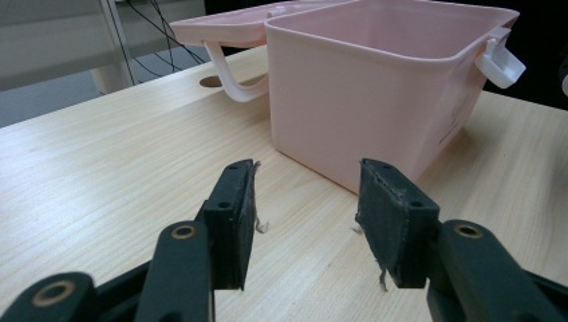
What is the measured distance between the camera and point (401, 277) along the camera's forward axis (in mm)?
77

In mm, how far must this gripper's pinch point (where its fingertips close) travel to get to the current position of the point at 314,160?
163

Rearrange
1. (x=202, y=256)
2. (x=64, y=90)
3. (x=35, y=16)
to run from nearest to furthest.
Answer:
(x=202, y=256) → (x=35, y=16) → (x=64, y=90)

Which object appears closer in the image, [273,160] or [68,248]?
[68,248]

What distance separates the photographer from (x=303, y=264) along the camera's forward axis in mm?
202

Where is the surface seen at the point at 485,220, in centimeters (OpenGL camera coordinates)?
(16.7, -5.0, -23.7)

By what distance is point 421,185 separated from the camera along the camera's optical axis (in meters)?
0.270

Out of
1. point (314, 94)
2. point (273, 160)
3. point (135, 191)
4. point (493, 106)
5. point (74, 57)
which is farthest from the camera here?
point (74, 57)

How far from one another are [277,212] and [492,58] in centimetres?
20.1

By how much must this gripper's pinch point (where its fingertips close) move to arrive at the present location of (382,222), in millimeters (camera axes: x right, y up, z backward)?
(19, -12, 26)

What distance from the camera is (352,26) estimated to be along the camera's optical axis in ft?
1.144

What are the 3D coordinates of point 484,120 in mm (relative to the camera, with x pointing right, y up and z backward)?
(258, 51, -368)

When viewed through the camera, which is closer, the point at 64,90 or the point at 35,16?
the point at 35,16

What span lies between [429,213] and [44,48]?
1.600 metres

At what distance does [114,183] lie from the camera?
0.889 feet

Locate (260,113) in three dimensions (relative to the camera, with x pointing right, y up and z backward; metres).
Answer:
(-0.029, 0.061, -0.379)

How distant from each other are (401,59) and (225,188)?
14.1 centimetres

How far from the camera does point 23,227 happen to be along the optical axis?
0.744 feet

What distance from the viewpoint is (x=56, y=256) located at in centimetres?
20.6

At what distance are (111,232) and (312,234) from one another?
0.513 ft

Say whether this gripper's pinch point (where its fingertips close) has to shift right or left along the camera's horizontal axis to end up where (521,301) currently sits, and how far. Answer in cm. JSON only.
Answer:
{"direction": "right", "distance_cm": 2.9}

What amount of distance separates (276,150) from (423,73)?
0.172m

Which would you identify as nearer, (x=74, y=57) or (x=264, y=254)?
(x=264, y=254)

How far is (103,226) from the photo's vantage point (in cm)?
23.0

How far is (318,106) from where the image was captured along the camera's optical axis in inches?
9.36

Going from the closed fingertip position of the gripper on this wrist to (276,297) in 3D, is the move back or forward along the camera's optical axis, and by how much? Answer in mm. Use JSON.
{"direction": "forward", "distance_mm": 70}

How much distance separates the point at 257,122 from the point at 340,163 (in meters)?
0.145
